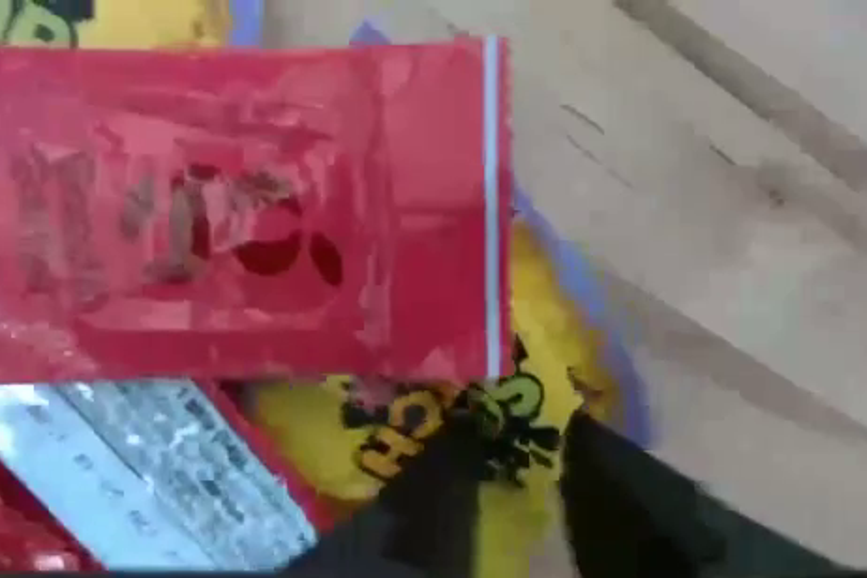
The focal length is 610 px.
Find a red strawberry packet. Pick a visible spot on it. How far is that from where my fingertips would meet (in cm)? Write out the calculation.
Where the fingertips would meet: pixel (528, 444), depth ≈ 10.9 cm
Red strawberry packet: pixel (196, 214), depth ≈ 8.1 cm
Ahead = object depth - fingertip depth = 8.1 - 10.9 = -2.8 cm
Right of the fingertips ≈ -4.7 cm
Down from the fingertips ≈ -3.5 cm
Distance = √(ahead² + right² + down²) = √((-2.8)² + (-4.7)² + (-3.5)²) = 6.5 cm
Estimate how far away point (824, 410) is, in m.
0.127
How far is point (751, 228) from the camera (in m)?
0.117
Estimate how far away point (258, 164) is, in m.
0.081
